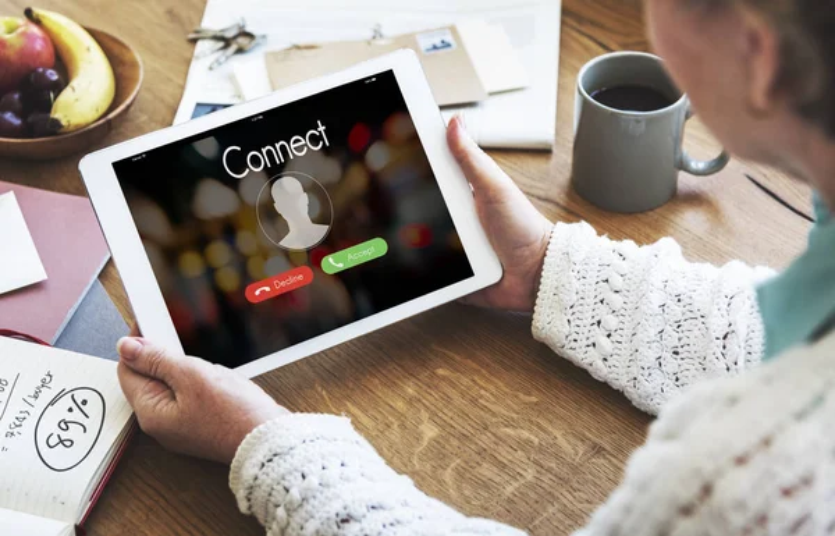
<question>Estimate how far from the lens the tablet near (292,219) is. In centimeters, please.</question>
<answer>90.4 cm.</answer>
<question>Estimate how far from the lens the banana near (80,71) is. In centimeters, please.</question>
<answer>105.4 cm.</answer>
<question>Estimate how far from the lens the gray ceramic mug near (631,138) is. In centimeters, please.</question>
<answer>94.4 cm.</answer>
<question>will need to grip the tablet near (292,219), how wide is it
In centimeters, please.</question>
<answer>16.7 cm.</answer>
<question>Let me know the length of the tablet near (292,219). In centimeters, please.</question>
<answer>23.7 cm.</answer>
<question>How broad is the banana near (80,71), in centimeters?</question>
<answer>3.3 cm.</answer>
